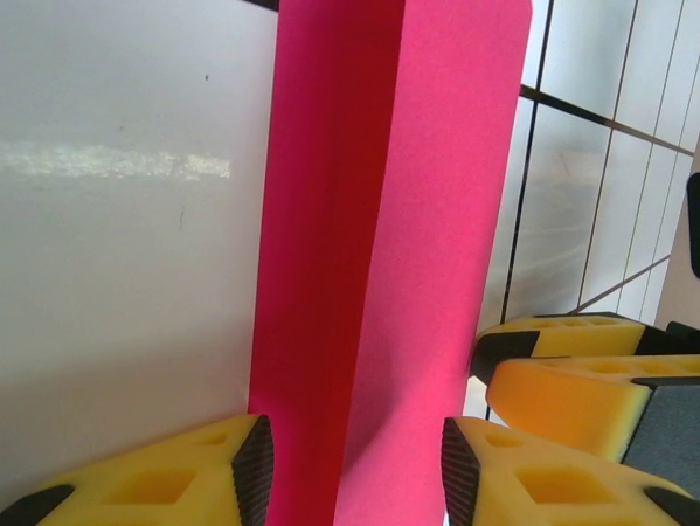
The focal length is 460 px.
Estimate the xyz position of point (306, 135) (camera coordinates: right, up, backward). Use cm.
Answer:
(-0.8, 2.4, -8.6)

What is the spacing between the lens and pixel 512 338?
0.165m

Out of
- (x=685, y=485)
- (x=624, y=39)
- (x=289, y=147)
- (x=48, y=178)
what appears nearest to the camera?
(x=48, y=178)

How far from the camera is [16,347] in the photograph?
2.46 inches

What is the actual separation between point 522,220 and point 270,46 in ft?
0.417

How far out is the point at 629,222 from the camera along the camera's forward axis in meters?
0.308

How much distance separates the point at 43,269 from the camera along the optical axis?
0.207 feet

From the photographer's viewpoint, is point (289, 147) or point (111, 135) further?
point (289, 147)

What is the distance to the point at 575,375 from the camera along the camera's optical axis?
12.2 centimetres

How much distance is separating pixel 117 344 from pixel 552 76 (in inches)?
6.65

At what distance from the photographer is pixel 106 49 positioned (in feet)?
0.207

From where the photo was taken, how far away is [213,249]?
0.082 meters

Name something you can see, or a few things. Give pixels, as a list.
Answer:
- paper (388, 220)

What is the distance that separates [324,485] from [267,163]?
0.072m

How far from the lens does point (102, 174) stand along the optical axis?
6.6 cm

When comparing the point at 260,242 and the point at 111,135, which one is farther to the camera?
the point at 260,242

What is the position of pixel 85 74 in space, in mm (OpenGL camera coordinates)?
(-36, 25, -62)

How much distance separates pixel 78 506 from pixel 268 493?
0.128 ft
